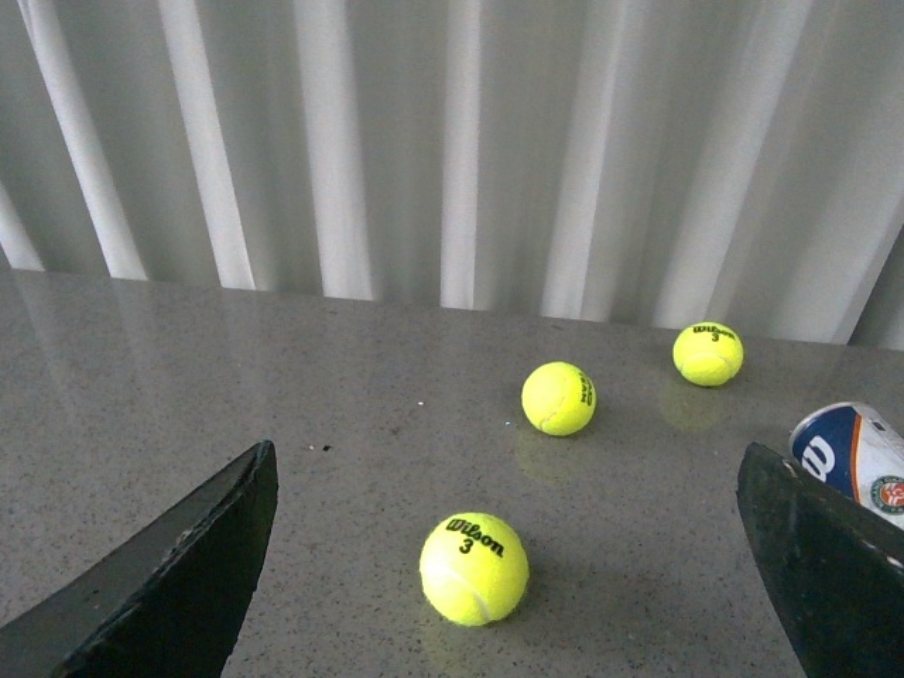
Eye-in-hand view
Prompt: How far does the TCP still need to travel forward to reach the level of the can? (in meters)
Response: 0.237 m in the pointing direction.

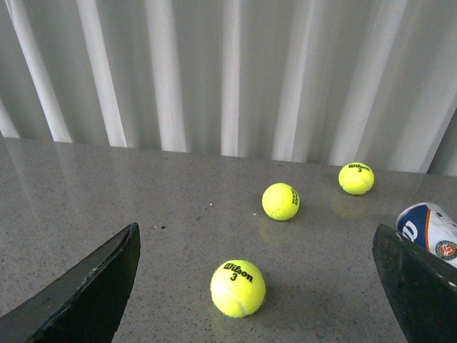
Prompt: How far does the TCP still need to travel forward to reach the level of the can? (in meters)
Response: 0.237 m in the pointing direction.

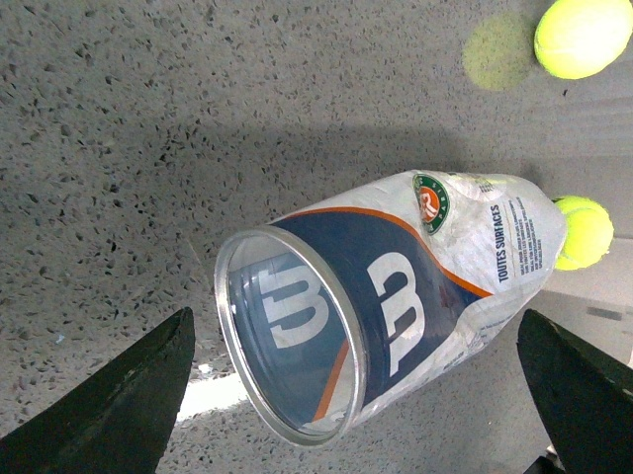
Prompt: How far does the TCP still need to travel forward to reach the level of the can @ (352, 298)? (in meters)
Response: 0.010 m in the pointing direction.

